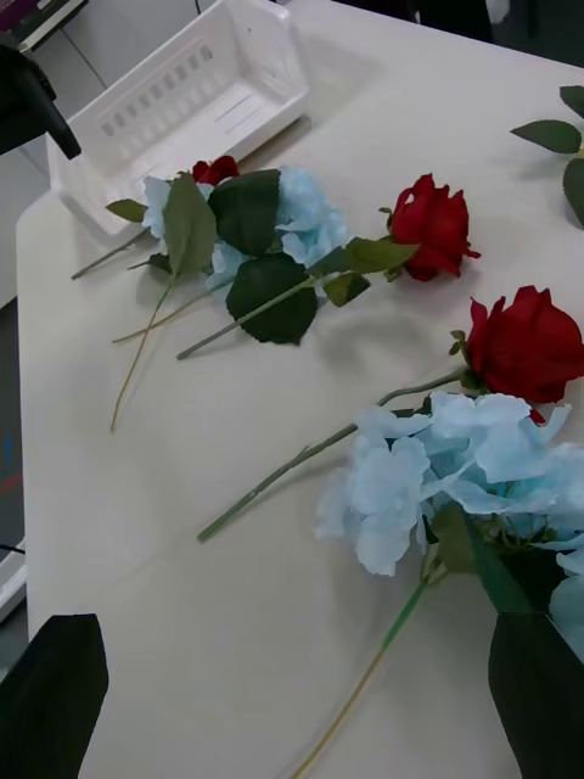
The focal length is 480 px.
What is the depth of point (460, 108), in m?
0.521
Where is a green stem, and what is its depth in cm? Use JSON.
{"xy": [213, 528], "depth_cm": 38.5}
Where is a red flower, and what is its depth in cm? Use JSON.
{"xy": [222, 168], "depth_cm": 54.9}
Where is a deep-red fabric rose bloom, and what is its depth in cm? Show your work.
Pixel: (443, 228)
Opposite edges: (418, 180), (443, 272)
Apparent size = sqrt((443 - 418)^2 + (272 - 180)^2) = 95 px
True size: about 7.7 cm
Depth = focal length * true size / apparent size = 480 * 7.7 / 95 = 38.9 cm
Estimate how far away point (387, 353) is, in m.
0.398
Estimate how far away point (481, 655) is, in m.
0.266
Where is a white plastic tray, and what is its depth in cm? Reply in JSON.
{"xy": [231, 77], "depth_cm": 80.1}
